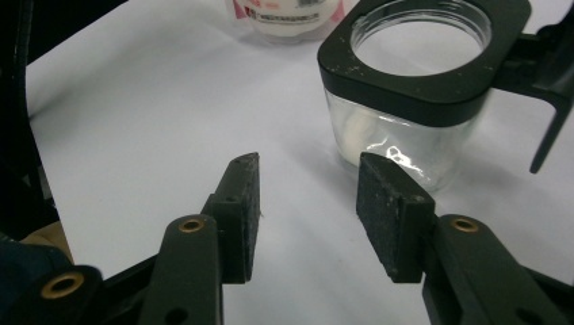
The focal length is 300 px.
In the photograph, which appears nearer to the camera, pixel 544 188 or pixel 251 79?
pixel 544 188

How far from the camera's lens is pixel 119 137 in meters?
0.280

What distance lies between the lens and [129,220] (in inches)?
8.87

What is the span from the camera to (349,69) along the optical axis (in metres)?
0.125

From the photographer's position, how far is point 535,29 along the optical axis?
214 mm

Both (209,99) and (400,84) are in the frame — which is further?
(209,99)

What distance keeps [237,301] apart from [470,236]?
0.142 metres

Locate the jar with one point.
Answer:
(400, 136)

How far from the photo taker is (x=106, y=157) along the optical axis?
27.0cm

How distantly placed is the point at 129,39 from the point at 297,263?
362mm

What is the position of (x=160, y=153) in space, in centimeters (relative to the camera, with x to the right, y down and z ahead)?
(-10.9, -0.7, 25.3)

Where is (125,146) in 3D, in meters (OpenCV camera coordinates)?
(-0.149, -0.014, 0.270)

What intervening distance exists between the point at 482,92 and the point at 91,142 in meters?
0.320

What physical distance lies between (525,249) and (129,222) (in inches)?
9.90

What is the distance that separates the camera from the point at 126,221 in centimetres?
22.5

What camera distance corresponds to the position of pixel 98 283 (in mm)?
55

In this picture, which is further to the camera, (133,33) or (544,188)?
(133,33)

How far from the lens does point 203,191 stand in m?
0.220
